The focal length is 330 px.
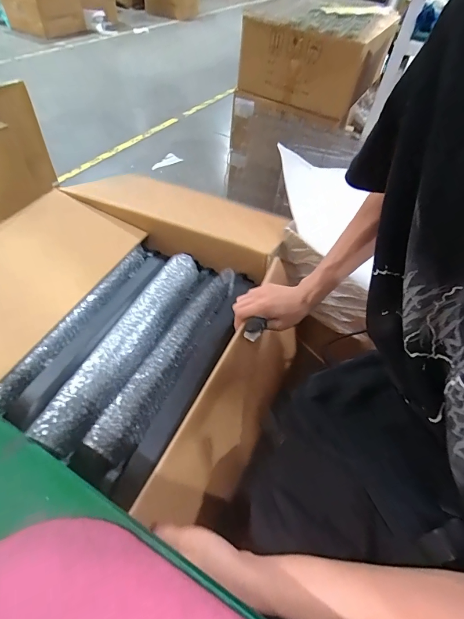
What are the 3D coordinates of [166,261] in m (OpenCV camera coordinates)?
(-0.143, -0.105, 0.723)

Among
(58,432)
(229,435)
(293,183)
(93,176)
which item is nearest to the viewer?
(58,432)

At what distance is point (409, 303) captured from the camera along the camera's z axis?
28.8 cm

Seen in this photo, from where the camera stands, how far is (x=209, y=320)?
65.4cm

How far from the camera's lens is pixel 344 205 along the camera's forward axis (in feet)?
2.837

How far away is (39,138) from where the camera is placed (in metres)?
1.352

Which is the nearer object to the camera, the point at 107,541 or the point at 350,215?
the point at 107,541

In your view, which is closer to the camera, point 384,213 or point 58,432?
point 384,213

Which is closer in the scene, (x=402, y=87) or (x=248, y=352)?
(x=402, y=87)

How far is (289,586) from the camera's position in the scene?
288 mm

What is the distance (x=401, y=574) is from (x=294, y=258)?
1.844 feet

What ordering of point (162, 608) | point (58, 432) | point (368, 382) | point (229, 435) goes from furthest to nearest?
1. point (229, 435)
2. point (58, 432)
3. point (368, 382)
4. point (162, 608)

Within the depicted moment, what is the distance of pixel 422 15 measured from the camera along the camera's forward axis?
100.5 centimetres

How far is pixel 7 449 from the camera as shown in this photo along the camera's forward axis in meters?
0.191

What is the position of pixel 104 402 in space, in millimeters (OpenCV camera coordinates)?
(-203, 148, 525)

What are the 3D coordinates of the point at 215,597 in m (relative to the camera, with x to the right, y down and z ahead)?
(-0.008, 0.134, 0.153)

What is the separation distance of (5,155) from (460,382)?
155.7 centimetres

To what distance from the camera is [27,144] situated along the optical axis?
1.291 metres

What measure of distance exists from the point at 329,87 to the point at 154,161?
1138mm

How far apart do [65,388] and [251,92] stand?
1364 millimetres

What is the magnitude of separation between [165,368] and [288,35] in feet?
4.145

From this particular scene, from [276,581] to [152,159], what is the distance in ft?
7.033

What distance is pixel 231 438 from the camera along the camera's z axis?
54.3cm
